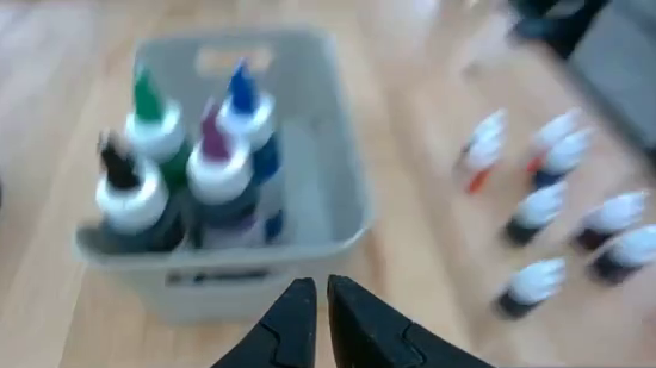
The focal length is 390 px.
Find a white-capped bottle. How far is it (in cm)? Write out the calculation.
Pixel: (537, 212)
Opposite edges: (526, 199), (548, 224)
Span in the image = √((548 − 526)² + (224 − 199)²) = 33 px
True span ≈ 2.0 cm
Depth = focal length × true span / span in the image = 390 × 2.0 / 33 = 23.6 cm
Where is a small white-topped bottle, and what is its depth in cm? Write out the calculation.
Pixel: (534, 284)
Opposite edges: (522, 270), (543, 301)
Span in the image = √((543 − 522)² + (301 − 270)²) = 37 px
True span ≈ 1.9 cm
Depth = focal length × true span / span in the image = 390 × 1.9 / 37 = 20.0 cm
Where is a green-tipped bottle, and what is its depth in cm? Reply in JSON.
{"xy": [155, 130], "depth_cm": 18.9}
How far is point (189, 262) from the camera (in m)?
0.17
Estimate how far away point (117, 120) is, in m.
0.35
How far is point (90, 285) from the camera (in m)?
0.25
